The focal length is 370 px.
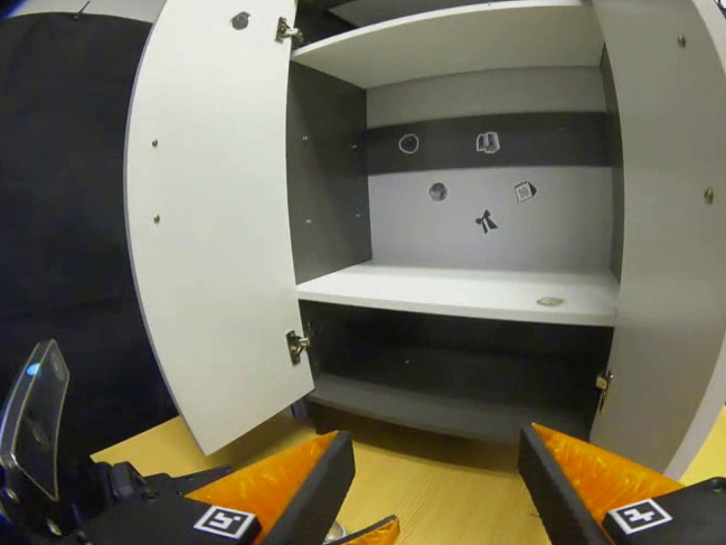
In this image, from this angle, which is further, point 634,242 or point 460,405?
point 460,405

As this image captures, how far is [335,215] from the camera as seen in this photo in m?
0.647

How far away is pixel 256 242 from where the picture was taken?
0.491 meters

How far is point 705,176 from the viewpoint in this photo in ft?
0.353

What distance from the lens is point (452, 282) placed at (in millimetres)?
525

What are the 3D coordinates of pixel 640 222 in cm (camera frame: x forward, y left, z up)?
(23.9, -23.8, 5.2)

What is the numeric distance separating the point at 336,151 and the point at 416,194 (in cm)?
18.2

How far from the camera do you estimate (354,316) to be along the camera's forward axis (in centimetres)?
73.2

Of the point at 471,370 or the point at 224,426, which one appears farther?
the point at 471,370

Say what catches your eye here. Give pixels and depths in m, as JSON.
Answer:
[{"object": "counter", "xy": [460, 535], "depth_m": 0.353}, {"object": "cabinet", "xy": [482, 199], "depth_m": 0.607}]

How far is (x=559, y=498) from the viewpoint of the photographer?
7.4 cm

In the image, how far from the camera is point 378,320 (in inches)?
31.80

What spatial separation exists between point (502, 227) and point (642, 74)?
44.0 centimetres

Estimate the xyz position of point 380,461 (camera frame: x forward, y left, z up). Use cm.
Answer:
(54.1, -1.6, -37.2)

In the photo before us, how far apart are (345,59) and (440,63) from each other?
171 millimetres

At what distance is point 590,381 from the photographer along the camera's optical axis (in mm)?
516

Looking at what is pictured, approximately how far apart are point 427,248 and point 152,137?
0.533 metres
